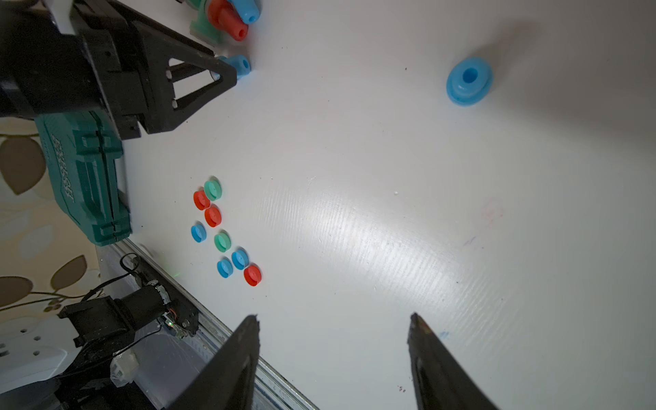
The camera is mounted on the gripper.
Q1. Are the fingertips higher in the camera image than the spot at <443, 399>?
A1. yes

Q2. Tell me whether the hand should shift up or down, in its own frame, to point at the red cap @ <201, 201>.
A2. down

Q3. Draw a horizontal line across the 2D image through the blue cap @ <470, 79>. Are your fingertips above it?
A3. no

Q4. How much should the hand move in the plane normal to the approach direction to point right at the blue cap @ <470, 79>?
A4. 8.1cm to the right, 8.7cm up

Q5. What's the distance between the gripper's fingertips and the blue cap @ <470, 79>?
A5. about 15.1cm

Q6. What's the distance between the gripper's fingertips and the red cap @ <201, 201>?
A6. about 29.9cm

